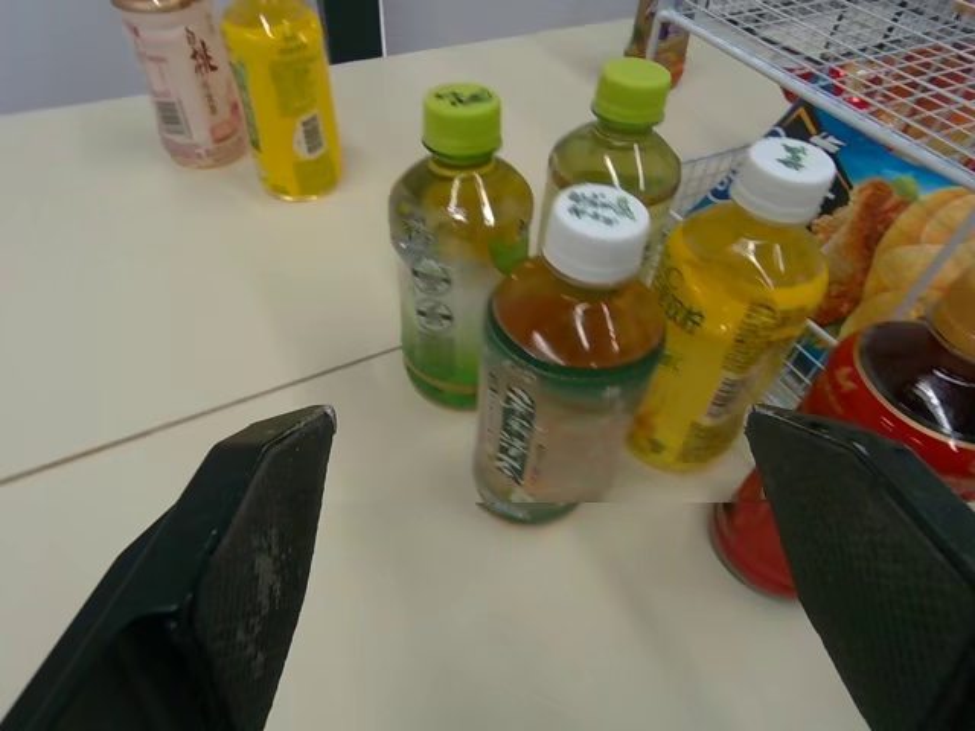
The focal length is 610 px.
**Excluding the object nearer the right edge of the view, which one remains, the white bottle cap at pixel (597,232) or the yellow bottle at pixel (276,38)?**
the yellow bottle

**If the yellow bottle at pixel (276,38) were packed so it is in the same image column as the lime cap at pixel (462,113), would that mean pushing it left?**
no

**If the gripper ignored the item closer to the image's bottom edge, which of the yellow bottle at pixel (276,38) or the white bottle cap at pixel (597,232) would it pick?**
the yellow bottle

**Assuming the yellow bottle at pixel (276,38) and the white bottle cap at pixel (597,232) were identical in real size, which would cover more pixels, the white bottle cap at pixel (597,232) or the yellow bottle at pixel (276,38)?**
the white bottle cap

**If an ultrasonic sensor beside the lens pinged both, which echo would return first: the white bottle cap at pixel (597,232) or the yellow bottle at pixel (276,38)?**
the white bottle cap

